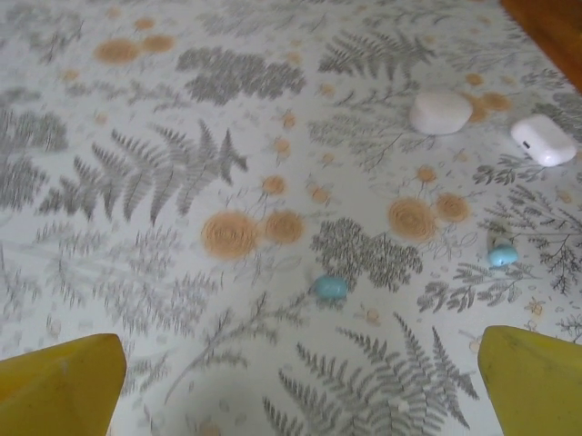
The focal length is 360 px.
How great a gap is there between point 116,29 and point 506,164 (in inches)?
16.62

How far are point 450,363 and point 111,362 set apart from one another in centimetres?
21.6

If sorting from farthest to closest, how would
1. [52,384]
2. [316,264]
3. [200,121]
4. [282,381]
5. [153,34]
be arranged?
[153,34] → [200,121] → [316,264] → [282,381] → [52,384]

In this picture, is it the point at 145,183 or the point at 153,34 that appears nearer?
the point at 145,183

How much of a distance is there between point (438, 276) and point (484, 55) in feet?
1.076

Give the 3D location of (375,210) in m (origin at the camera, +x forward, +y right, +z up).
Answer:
(0.292, 0.067, 0.007)

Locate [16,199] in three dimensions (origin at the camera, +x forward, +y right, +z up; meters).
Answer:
(0.255, -0.202, 0.014)

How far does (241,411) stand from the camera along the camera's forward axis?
0.204 meters

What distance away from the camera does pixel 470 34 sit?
0.462 metres

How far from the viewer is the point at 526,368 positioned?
0.243 ft

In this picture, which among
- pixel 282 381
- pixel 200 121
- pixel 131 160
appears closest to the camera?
pixel 282 381

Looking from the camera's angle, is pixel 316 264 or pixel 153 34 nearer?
pixel 316 264

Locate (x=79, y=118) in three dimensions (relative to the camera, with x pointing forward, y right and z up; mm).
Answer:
(302, -185, 86)

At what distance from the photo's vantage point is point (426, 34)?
447 mm

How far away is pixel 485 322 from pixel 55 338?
0.283 meters

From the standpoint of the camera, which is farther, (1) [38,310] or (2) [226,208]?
(2) [226,208]

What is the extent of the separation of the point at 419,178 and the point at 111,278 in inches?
10.20

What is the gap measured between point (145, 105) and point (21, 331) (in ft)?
0.672

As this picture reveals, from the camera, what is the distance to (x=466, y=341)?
24.3cm

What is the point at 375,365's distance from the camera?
0.227 m

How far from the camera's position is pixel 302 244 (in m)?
0.266

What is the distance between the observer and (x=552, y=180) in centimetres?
33.8

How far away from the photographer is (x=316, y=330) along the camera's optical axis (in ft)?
0.769
